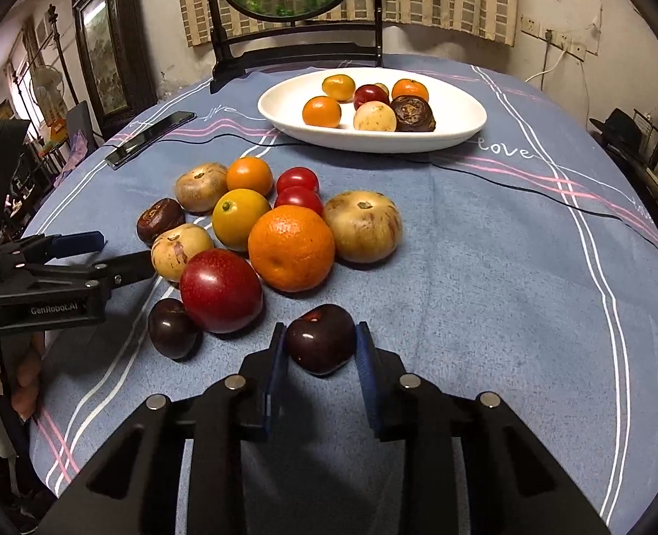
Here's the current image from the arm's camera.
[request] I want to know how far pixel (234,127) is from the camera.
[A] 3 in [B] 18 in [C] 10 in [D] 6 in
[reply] [C] 10 in
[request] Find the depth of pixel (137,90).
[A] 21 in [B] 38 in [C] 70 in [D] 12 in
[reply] [B] 38 in
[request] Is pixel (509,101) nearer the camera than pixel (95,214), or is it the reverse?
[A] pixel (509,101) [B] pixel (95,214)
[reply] [B] pixel (95,214)
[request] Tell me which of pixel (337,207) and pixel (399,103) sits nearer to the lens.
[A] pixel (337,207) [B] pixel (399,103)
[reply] [A] pixel (337,207)
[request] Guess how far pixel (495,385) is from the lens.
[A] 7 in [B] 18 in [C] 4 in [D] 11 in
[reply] [C] 4 in
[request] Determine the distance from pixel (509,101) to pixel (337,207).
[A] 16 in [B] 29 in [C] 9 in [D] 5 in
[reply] [A] 16 in
